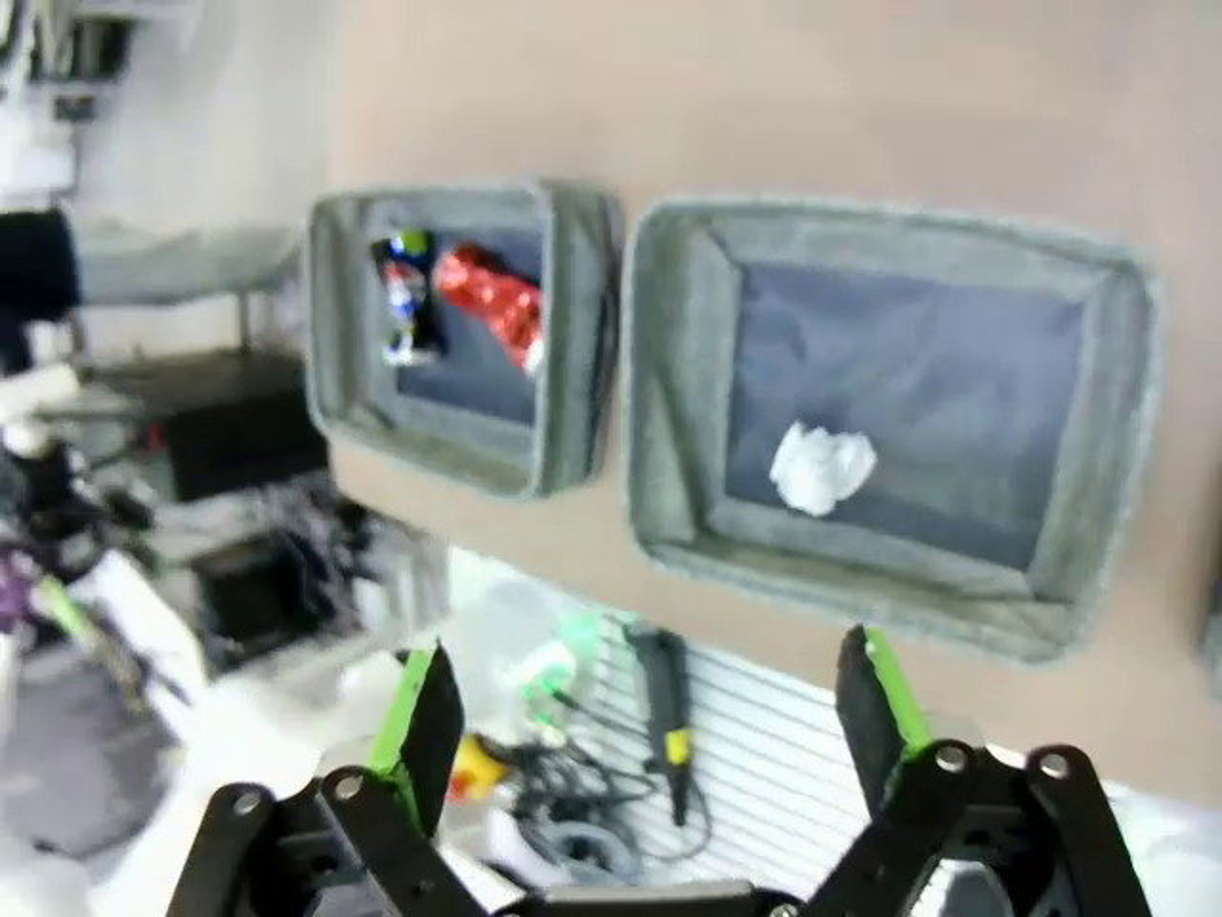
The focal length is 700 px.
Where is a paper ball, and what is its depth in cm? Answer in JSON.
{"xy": [821, 469], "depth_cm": 40.1}
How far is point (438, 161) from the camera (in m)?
0.568
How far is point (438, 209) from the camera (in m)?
0.557
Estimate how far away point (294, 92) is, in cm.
200.9
